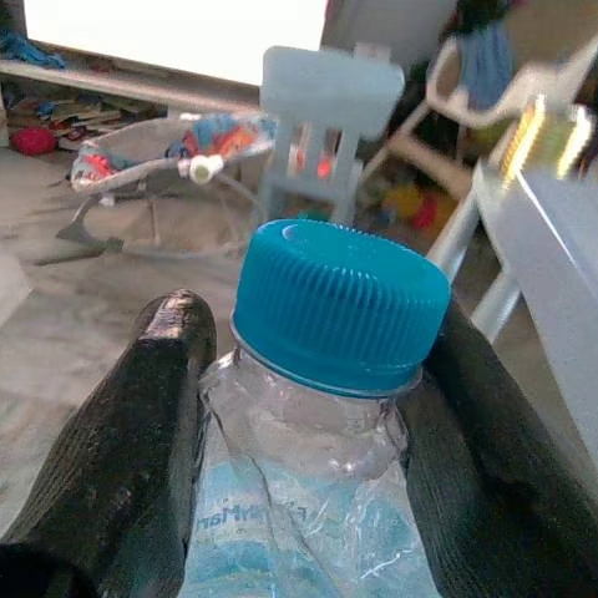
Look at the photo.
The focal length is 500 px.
Operator: 10 millimetres: is the ribbed blue cap at (x=341, y=308) wider than that? Yes or no?
Robot: Yes
